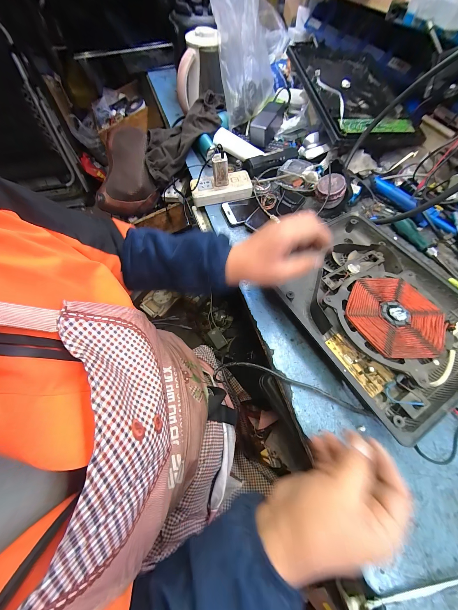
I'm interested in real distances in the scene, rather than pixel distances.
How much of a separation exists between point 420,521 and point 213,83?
3.385 ft

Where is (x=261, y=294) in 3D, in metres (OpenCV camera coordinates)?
(0.065, -0.020, 0.426)

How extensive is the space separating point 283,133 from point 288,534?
0.882 m

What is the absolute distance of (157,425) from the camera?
0.664 ft

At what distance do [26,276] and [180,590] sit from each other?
321 mm

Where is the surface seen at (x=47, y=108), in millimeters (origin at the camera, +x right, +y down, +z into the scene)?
(-1138, -1227, 1348)

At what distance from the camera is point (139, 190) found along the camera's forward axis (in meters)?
0.653

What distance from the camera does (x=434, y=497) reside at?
278 mm

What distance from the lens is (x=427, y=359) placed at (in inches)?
12.48

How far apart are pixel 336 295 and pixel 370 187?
37.5 cm

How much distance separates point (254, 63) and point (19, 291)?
861mm

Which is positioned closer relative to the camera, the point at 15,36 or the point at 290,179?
the point at 290,179

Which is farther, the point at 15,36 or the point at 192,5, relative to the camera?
the point at 15,36

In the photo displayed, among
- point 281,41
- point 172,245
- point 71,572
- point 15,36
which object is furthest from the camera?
point 15,36

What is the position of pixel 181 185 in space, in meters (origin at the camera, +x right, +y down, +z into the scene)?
(-0.159, -0.397, 0.717)

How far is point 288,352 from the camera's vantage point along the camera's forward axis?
1.213 feet

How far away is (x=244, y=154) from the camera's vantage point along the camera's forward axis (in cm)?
62.3

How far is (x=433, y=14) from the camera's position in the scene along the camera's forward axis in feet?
1.350

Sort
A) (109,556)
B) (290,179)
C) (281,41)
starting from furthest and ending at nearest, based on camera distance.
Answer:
(281,41)
(290,179)
(109,556)

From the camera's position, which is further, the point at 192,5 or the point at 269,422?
the point at 269,422

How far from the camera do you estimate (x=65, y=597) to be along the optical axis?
14.3cm

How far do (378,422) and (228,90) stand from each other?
2.840 ft

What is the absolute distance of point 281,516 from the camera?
0.202 meters
